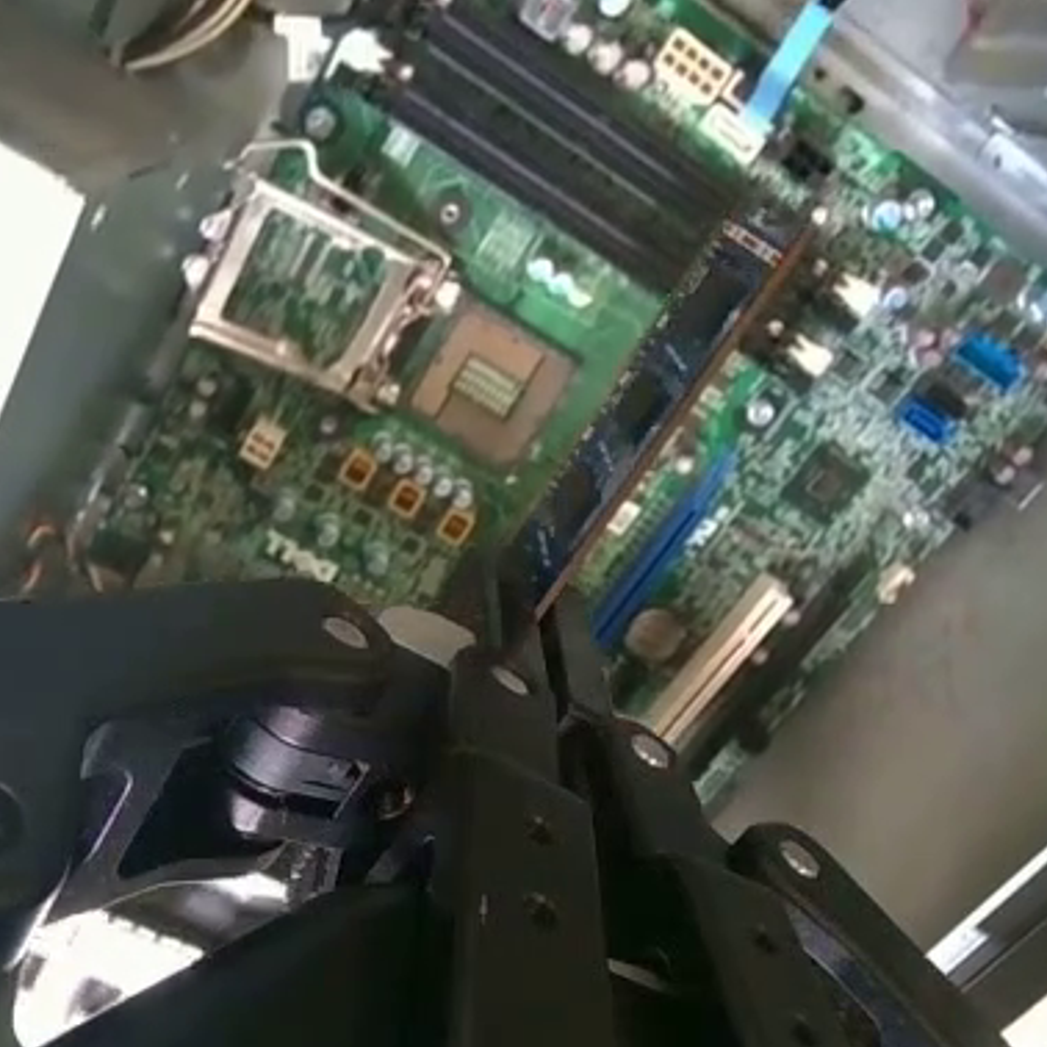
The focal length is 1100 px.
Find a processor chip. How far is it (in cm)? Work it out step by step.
Location: (488, 386)
Edge pixels: (452, 440), (523, 331)
Size in pixels = sqrt((523 - 452)^2 + (440 - 331)^2) = 130 px
Physical size: about 4.1 cm
Distance from the camera = focal length * physical size / size in pixels = 1100 * 4.1 / 130 = 34.7 cm
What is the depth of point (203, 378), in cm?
33.4
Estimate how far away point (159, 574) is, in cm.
35.8
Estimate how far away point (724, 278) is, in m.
0.138
